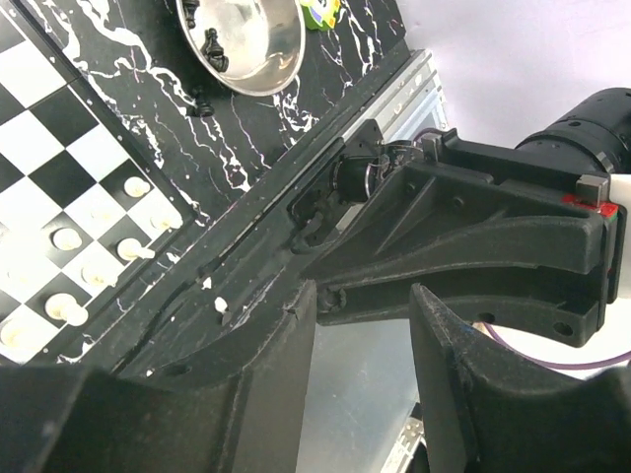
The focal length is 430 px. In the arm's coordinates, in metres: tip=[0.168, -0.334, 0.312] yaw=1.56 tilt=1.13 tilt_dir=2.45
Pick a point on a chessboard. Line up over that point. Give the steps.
Chessboard: at (71, 209)
Where the gripper would land: (67, 241)
Error right in the picture: about 0.005 m
Error up in the picture: about 0.023 m
Picture right, in the arm's axes = (cos(yaw), sin(yaw)) = (cos(1.56), sin(1.56)) = (0.011, 1.000)
Picture up, in the arm's axes = (-sin(yaw), cos(yaw)) = (-1.000, 0.011)
Move = error right * picture right + error up * picture up = 0.005 * (0.011, 1.000) + 0.023 * (-1.000, 0.011) = (-0.023, 0.005) m
New position = tip + move = (0.168, -0.334) + (-0.023, 0.005) = (0.145, -0.329) m
Distance to move = sqrt((-0.023)^2 + 0.005^2) = 0.024 m
Lined up before the move (within 0.02 m)? 0.024 >= 0.02, so no
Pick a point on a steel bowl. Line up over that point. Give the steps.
Steel bowl: at (259, 25)
Where the gripper would land: (67, 241)
Error right in the picture: about 0.187 m
Error up in the picture: about 0.213 m
Picture right, in the arm's axes = (cos(yaw), sin(yaw)) = (cos(1.56), sin(1.56)) = (0.011, 1.000)
Picture up, in the arm's axes = (-sin(yaw), cos(yaw)) = (-1.000, 0.011)
Move = error right * picture right + error up * picture up = 0.187 * (0.011, 1.000) + 0.213 * (-1.000, 0.011) = (-0.211, 0.189) m
New position = tip + move = (0.168, -0.334) + (-0.211, 0.189) = (-0.043, -0.145) m
Distance to move = sqrt((-0.211)^2 + 0.189^2) = 0.283 m
Lined up before the move (within 0.02 m)? 0.283 >= 0.02, so no
